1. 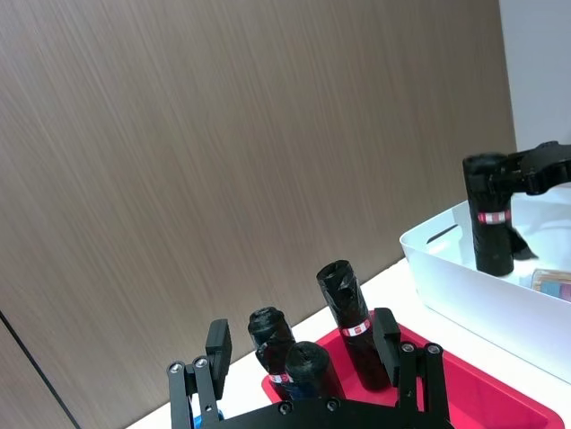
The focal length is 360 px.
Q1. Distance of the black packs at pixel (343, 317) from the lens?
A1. Approximately 16.0 inches

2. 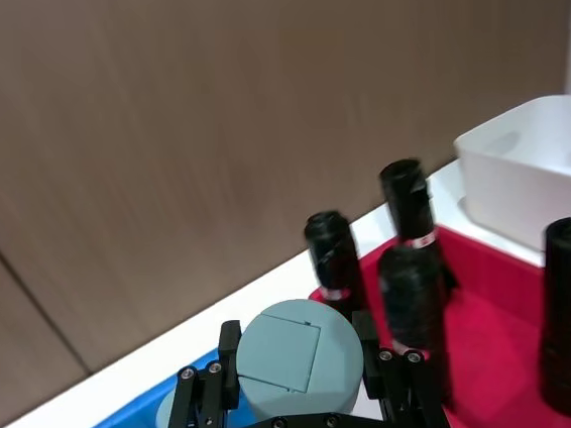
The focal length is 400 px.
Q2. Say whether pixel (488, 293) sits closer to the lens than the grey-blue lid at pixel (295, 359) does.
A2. Nope

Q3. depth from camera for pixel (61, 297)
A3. Approximately 16.9 inches

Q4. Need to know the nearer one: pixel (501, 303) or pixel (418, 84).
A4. Pixel (501, 303)

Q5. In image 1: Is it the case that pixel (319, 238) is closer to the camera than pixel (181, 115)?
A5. Nope

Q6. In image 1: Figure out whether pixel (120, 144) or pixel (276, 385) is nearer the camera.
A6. Pixel (276, 385)

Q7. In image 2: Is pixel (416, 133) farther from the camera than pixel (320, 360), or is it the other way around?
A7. Pixel (416, 133)

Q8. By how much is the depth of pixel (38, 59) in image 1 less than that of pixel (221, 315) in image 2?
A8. 4.1 inches

